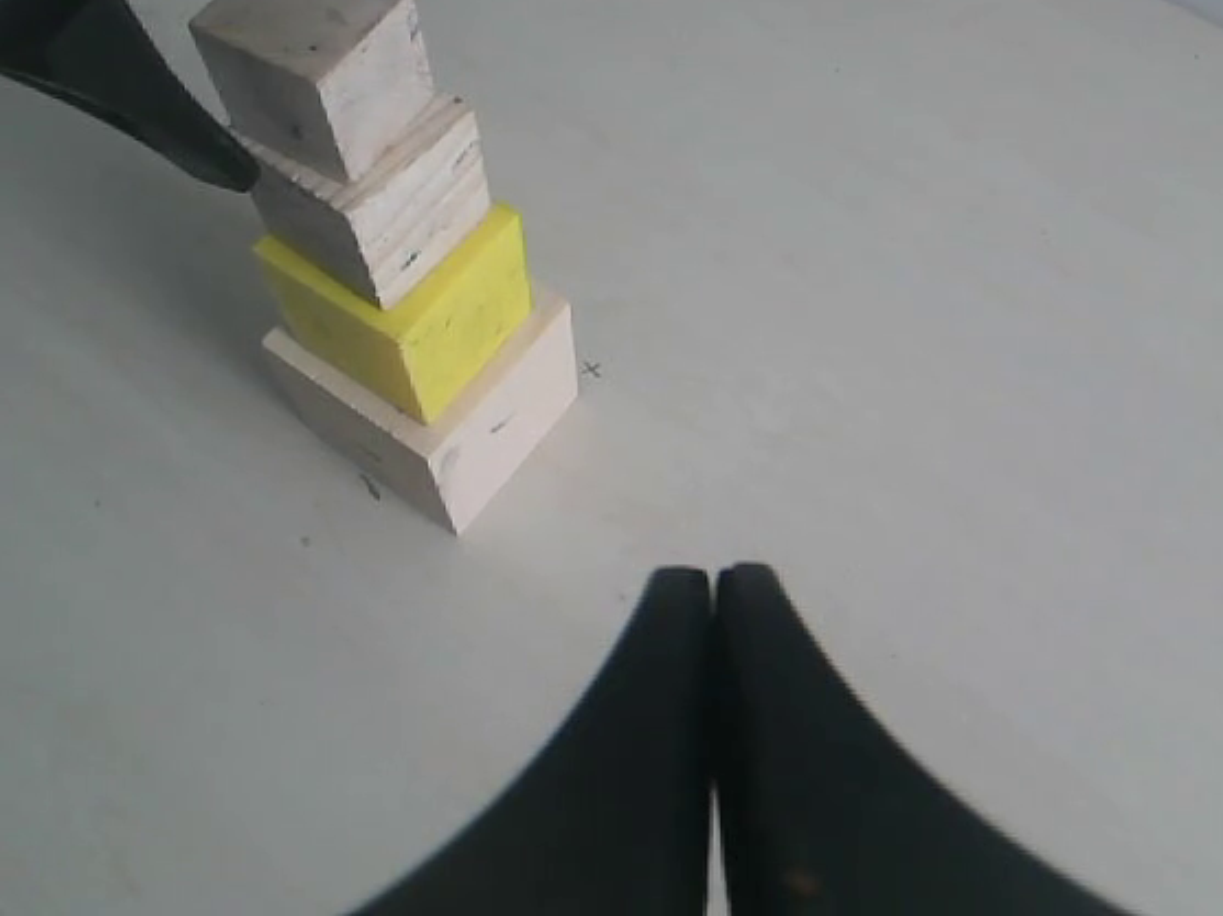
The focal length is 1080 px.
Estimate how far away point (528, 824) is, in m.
0.069
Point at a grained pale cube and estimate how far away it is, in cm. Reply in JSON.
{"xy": [310, 42], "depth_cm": 27.0}
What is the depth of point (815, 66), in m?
0.593
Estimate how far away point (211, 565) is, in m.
0.439
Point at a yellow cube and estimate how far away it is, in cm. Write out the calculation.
Location: (418, 350)
Endpoints: (296, 335), (531, 303)
Span in pixels = sqrt((531 - 296)^2 + (335 - 303)^2) = 237 px
Physical span: about 8.2 cm
Depth = focal length * physical span / span in pixels = 1080 * 8.2 / 237 = 37.4 cm
